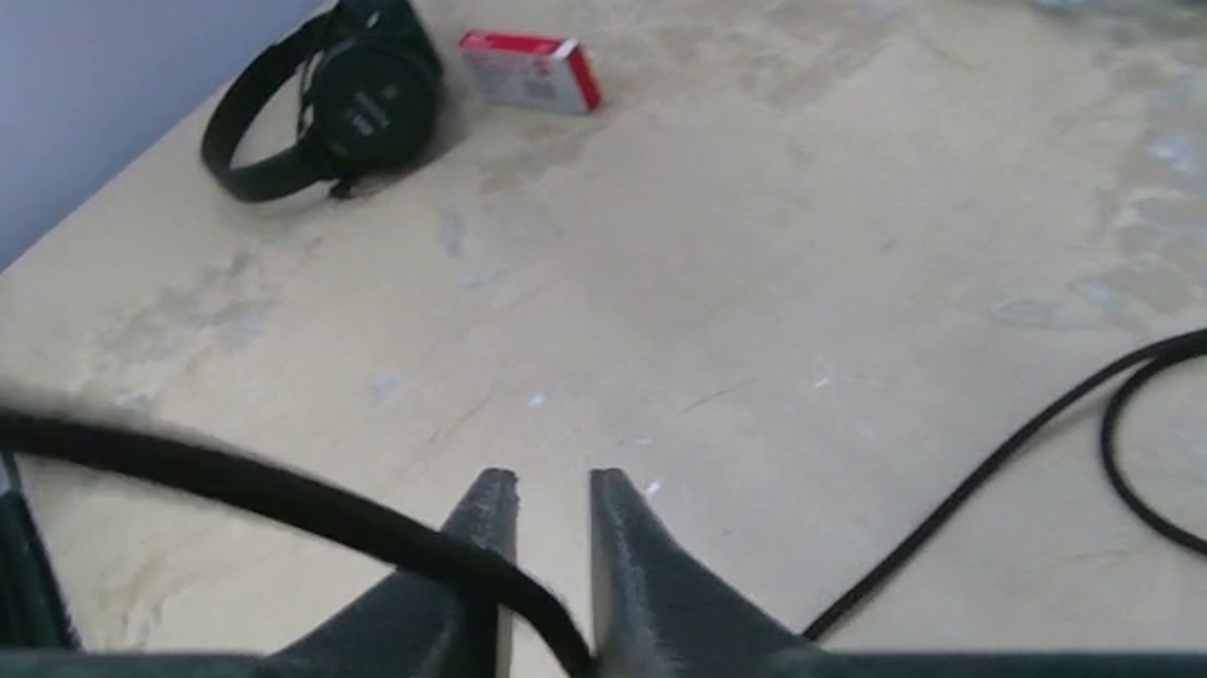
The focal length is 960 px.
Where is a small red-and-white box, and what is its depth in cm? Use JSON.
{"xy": [528, 69], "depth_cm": 49.7}
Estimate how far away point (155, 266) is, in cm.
58.0
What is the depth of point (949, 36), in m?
0.437
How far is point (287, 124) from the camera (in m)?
0.609
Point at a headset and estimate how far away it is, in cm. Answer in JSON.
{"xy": [360, 47], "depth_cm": 49.6}
